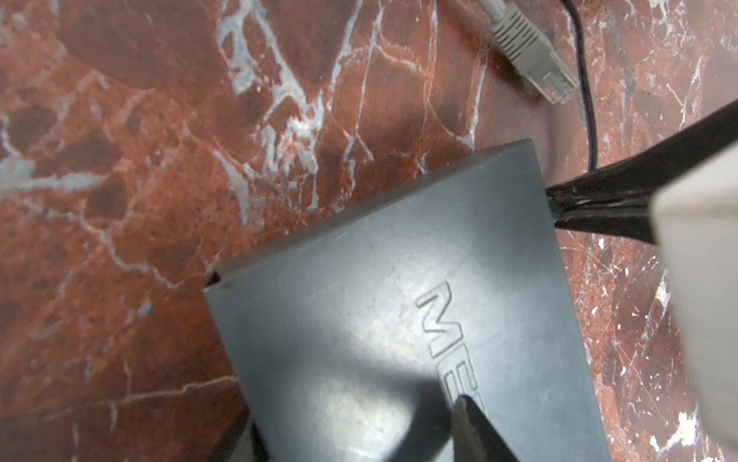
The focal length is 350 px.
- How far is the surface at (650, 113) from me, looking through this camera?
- Approximately 7.5 in
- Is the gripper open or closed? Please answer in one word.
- Open
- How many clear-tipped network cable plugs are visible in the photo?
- There is one such plug visible.
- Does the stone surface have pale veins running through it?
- Yes, it does.
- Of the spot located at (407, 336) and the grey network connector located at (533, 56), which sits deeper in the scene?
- The grey network connector
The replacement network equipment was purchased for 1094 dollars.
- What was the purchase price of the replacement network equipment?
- 1094 dollars
